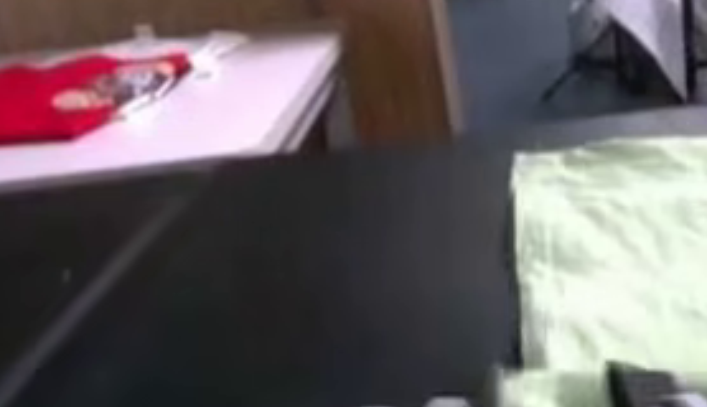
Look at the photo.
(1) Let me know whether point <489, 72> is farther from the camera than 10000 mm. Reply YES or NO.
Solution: NO
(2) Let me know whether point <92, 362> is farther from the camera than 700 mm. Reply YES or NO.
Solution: NO
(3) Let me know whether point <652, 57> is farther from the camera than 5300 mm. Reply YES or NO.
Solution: NO
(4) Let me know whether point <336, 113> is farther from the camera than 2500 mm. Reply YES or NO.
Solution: NO
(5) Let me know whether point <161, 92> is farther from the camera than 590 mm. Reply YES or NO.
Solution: YES
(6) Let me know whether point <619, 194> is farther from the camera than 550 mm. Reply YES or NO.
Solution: NO
